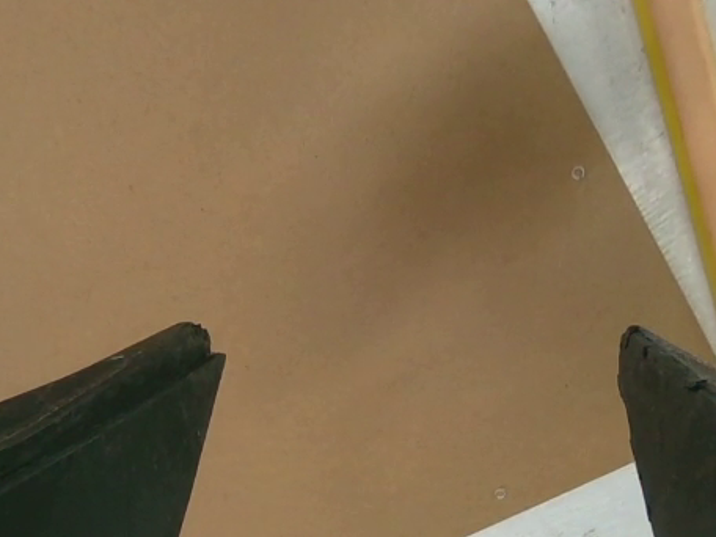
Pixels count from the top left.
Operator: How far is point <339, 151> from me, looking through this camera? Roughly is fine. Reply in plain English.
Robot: Roughly 0.25 m.
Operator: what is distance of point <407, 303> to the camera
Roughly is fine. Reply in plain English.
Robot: It's roughly 0.26 m from the lens.
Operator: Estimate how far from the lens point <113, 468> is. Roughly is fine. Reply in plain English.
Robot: Point <113, 468> sits about 0.11 m away.
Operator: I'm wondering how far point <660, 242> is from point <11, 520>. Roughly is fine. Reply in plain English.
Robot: About 0.22 m, straight-line.
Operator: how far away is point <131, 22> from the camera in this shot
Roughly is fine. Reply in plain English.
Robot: 0.25 m, roughly.
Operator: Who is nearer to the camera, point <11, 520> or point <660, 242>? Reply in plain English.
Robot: Point <11, 520> is nearer.
